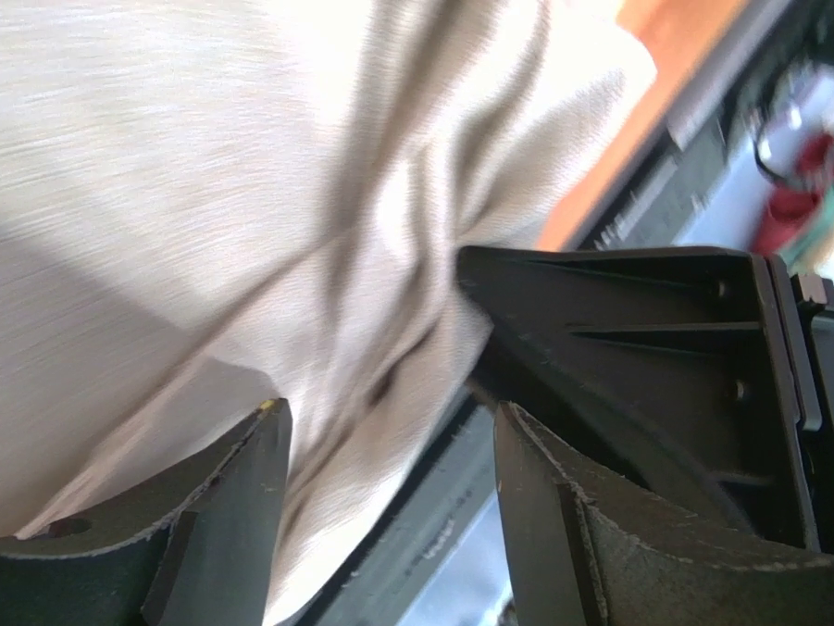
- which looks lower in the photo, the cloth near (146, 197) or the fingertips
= The fingertips
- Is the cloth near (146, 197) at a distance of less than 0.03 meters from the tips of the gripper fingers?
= No
